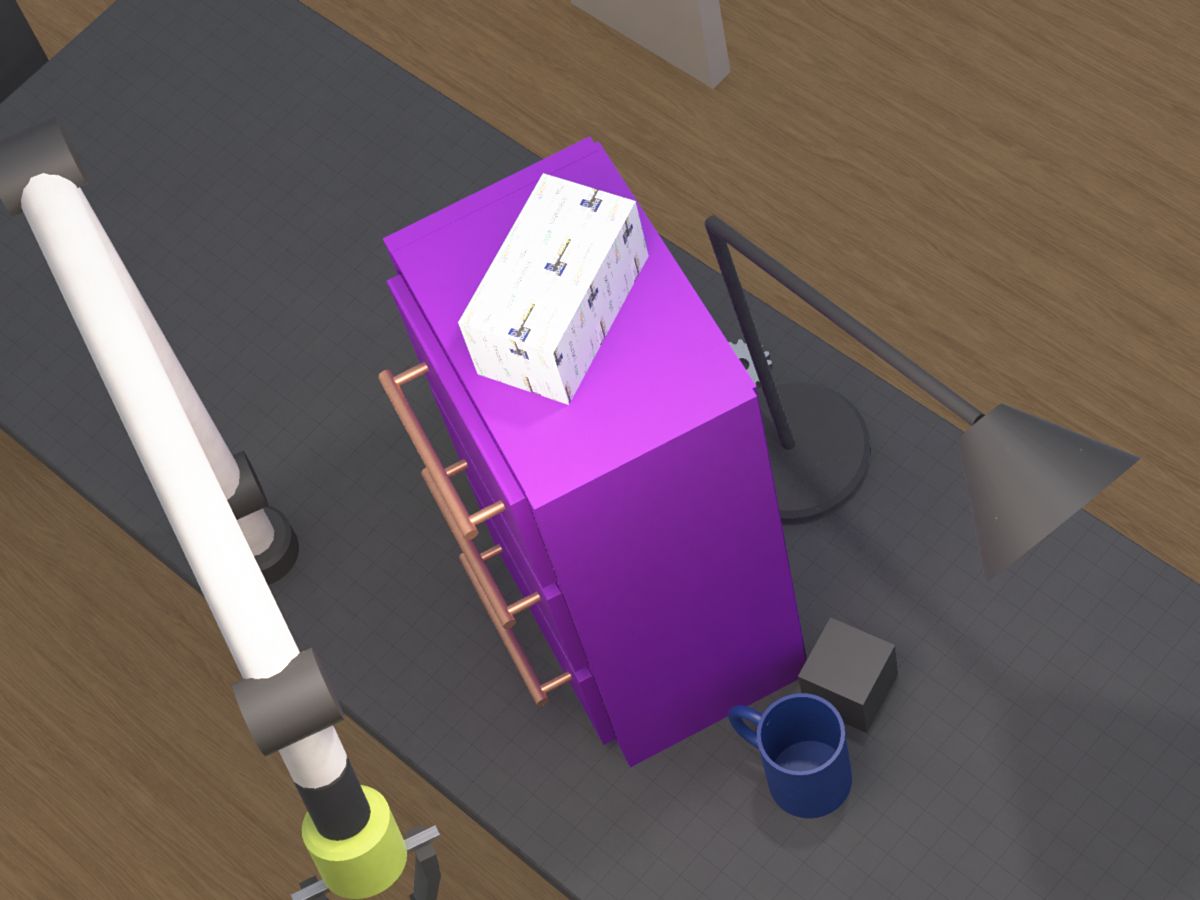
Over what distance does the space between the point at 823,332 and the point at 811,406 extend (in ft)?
3.659

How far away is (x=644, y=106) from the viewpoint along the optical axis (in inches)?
135.70

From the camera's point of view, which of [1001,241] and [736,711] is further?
[1001,241]

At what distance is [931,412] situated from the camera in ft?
6.907

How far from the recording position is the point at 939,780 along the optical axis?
1934mm

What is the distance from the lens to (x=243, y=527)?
2054 millimetres

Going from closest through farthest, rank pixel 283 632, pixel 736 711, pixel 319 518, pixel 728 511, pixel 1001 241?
pixel 283 632 < pixel 728 511 < pixel 736 711 < pixel 319 518 < pixel 1001 241

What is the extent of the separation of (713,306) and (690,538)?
51.5 centimetres

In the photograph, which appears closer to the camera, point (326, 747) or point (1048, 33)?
point (326, 747)

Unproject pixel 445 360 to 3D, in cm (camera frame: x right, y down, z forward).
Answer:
(-10.9, -6.3, 168.3)

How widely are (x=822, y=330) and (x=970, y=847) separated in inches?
54.87

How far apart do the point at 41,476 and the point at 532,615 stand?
1.418 m

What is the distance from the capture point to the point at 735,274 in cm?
192.0

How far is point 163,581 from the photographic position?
10.411ft

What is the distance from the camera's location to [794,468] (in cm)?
207.8

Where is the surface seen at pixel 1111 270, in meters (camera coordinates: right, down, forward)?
(0.685, -0.240, 3.188)

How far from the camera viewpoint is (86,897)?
9.721 feet

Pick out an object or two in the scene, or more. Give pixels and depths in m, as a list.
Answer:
- block (850,672): 1.929 m
